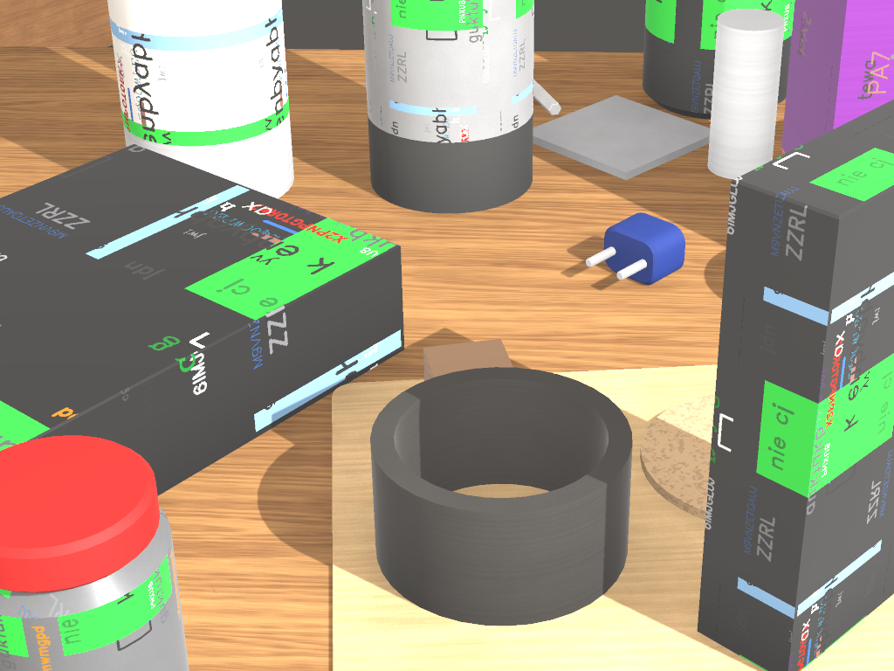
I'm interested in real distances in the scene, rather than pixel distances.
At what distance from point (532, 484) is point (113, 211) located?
0.239 metres

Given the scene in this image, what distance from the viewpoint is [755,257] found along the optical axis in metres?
0.474

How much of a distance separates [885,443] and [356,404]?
0.796ft

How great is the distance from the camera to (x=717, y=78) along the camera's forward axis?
85.8 centimetres

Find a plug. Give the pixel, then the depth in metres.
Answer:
(642, 249), 0.765 metres

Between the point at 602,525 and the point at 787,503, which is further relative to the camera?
the point at 602,525

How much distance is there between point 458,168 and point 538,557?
1.079 feet

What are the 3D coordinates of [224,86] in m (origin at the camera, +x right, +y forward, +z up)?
(-0.111, 0.815, 0.125)

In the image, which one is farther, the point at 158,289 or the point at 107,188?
the point at 107,188

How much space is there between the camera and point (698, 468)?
63.2 centimetres

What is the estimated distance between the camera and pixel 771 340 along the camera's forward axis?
48.2 centimetres

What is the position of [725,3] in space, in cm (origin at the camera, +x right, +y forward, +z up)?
(15.5, 90.6, 18.5)

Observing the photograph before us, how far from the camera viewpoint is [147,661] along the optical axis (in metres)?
0.461

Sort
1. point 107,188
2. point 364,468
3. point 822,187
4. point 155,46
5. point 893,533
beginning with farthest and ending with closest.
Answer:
point 155,46 > point 107,188 > point 364,468 > point 893,533 > point 822,187

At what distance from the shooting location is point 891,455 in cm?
52.7

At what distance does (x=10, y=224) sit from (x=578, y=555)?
0.318 metres

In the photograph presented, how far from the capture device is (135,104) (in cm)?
83.0

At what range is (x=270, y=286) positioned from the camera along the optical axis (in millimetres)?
668
